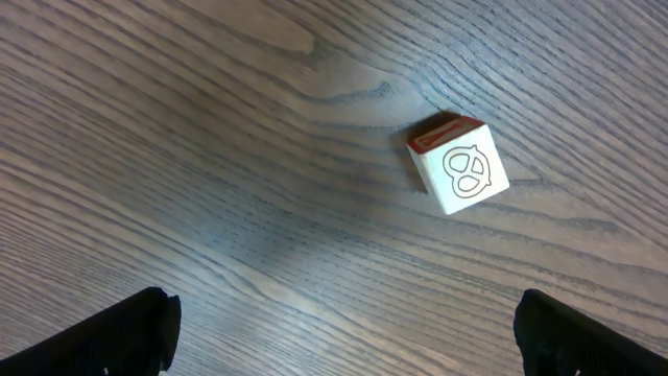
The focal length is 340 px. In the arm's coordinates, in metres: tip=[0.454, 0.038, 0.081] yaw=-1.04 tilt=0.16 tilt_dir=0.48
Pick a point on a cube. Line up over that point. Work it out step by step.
Cube: at (453, 153)
Spot straight below the gripper: (332, 204)
Offset right in the image: about 0.049 m
Offset up in the image: about 0.034 m
Image right, in the arm's axes = (cos(yaw), sin(yaw)) = (cos(-1.04), sin(-1.04)) = (0.506, -0.862)
Image up, in the arm's axes = (-sin(yaw), cos(yaw)) = (0.862, 0.506)
Move = offset right * image right + offset up * image up = 0.049 * (0.506, -0.862) + 0.034 * (0.862, 0.506) = (0.054, -0.025) m
Target = tip + move = (0.454, 0.038) + (0.054, -0.025) = (0.508, 0.013) m
Distance to move = sqrt(0.054^2 + (-0.025)^2) = 0.060 m
Already lined up (within 0.02 m)? 0.060 >= 0.02, so no
